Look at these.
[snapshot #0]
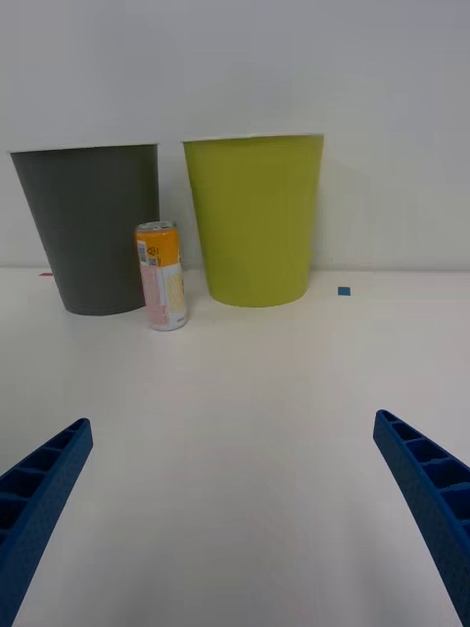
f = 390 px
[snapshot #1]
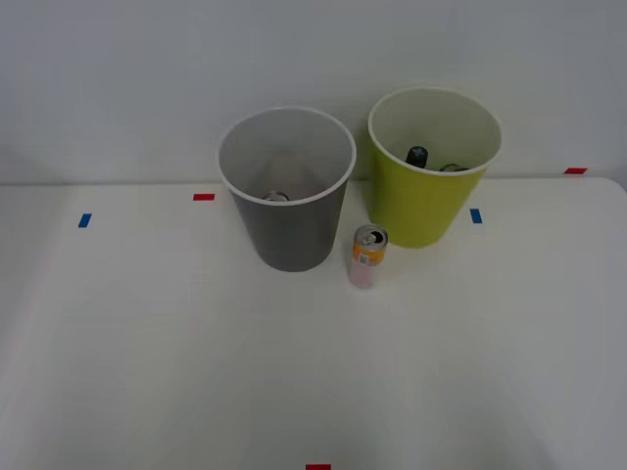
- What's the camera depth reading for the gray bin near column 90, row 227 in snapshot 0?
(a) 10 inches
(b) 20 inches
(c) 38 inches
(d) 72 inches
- (b)
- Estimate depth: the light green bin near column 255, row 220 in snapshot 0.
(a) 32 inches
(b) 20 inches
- (b)
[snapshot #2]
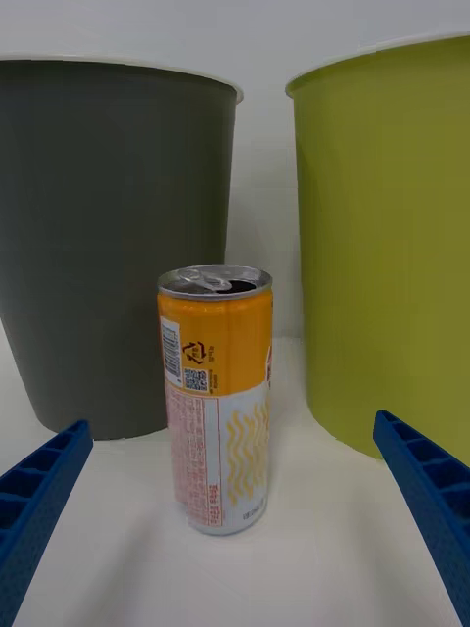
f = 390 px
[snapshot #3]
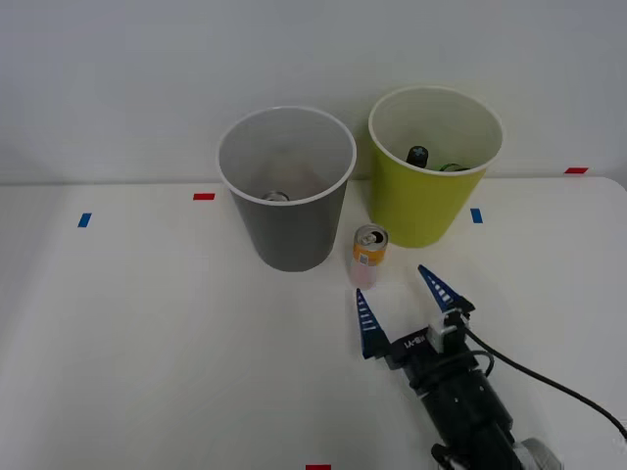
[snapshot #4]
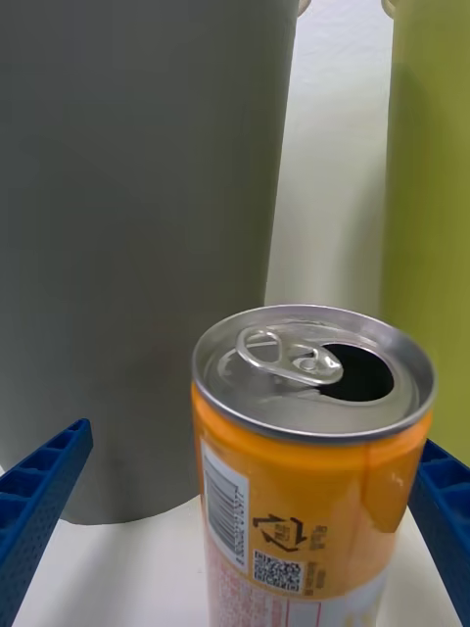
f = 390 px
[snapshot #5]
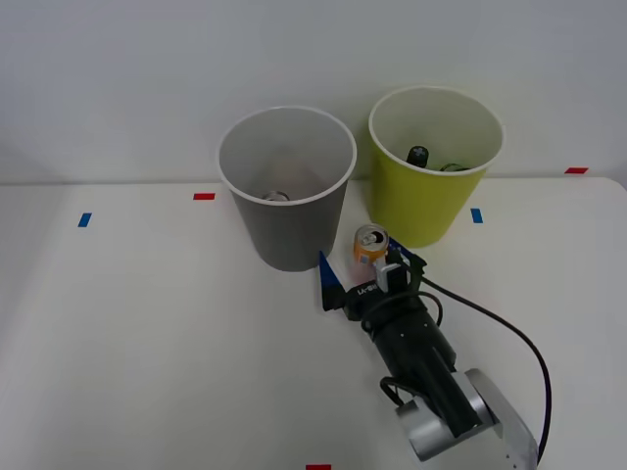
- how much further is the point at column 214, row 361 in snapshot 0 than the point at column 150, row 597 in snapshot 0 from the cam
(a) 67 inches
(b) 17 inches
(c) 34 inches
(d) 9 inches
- (d)
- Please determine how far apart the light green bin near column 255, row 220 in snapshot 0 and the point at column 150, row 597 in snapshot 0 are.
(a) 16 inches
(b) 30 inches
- (a)
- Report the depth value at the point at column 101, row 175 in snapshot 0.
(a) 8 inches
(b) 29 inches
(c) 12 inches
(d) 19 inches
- (d)
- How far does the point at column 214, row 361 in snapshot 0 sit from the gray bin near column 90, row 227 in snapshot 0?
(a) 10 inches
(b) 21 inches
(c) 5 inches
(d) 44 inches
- (a)
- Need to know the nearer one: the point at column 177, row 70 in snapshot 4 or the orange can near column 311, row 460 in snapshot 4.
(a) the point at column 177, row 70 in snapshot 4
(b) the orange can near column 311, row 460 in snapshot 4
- (b)
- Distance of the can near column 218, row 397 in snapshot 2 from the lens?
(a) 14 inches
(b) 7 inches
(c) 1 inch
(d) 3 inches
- (b)
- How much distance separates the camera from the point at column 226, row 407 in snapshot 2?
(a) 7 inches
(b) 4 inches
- (a)
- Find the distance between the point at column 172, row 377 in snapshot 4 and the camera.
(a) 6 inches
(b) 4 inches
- (a)
